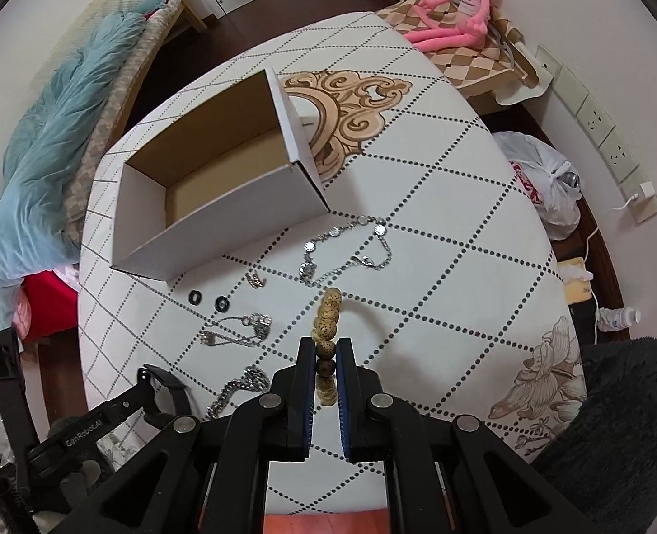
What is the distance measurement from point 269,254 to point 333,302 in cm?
10.2

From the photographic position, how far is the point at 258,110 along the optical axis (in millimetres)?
224

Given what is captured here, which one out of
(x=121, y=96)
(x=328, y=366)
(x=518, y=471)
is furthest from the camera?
(x=121, y=96)

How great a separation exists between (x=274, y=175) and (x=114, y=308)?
0.908 ft

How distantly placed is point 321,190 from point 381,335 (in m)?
0.110

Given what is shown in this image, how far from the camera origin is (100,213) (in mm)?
329

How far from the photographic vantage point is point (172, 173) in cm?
25.8

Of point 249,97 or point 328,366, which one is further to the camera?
point 249,97

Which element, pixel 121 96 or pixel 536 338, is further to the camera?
pixel 121 96

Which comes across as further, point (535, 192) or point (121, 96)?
point (121, 96)

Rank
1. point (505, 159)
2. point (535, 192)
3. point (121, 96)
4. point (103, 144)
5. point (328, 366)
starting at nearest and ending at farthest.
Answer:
point (328, 366) < point (505, 159) < point (535, 192) < point (103, 144) < point (121, 96)

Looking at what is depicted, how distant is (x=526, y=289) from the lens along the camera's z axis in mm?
158

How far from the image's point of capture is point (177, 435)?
2.15 inches

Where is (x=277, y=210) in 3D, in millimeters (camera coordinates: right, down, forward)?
(-36, -39, 191)

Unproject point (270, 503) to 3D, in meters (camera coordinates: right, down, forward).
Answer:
(-0.048, 0.197, 0.167)

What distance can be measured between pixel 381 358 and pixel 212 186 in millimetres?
222

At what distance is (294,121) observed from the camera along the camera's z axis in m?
0.193

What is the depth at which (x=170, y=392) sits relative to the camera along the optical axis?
19.8 cm

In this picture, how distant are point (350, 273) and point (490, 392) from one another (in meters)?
0.130

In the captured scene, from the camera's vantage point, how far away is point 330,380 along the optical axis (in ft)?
0.403

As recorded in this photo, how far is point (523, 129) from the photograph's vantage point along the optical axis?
1.797 feet

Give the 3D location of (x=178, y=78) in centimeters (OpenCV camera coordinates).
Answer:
(-88.8, -113.5, 120.7)

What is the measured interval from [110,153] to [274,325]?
0.488 m
